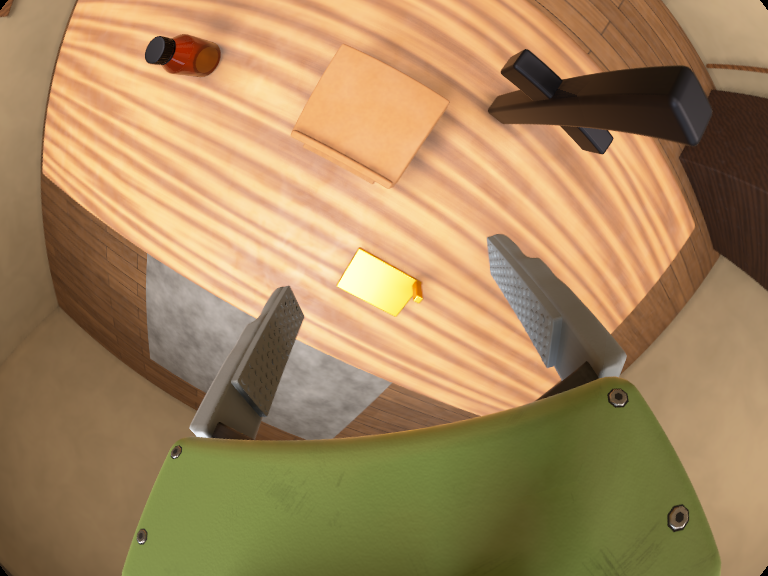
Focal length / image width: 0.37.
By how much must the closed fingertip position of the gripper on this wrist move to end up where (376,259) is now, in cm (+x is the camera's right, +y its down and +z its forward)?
(-1.5, -4.4, 33.7)

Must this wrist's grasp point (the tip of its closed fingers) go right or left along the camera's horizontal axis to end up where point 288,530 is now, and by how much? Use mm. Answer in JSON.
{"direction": "left", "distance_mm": 18}

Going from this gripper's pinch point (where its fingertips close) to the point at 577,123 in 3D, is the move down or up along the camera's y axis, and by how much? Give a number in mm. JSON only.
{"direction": "up", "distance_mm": 135}

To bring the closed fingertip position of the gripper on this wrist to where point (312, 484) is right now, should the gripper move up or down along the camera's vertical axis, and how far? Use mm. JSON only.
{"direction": "down", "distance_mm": 37}

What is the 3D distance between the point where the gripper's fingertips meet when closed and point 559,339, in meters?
0.089

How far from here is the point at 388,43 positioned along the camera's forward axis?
306mm

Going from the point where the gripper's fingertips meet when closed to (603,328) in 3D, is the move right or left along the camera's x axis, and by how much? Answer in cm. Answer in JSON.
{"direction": "right", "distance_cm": 5.8}

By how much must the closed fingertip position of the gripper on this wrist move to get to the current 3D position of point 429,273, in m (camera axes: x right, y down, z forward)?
(0.078, -0.021, 0.355)

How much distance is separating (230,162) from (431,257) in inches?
15.24

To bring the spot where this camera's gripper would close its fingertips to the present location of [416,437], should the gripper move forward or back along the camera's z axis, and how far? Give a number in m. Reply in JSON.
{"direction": "back", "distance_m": 0.102}

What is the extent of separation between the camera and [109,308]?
5.412 feet

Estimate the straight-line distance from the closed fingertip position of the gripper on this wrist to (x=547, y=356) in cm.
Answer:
8.7

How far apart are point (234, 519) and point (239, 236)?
0.524 meters

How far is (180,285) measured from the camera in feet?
4.809

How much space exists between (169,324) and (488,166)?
2173 millimetres

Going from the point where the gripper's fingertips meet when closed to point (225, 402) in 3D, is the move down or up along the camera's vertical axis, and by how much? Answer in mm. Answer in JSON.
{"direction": "down", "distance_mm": 44}

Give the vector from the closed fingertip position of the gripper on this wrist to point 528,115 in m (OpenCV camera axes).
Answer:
(0.156, -0.185, 0.100)

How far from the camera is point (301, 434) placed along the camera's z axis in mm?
2233

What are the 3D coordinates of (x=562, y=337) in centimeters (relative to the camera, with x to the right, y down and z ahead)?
(5.5, 1.5, 7.5)

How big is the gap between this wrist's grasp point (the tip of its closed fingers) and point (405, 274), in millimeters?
352
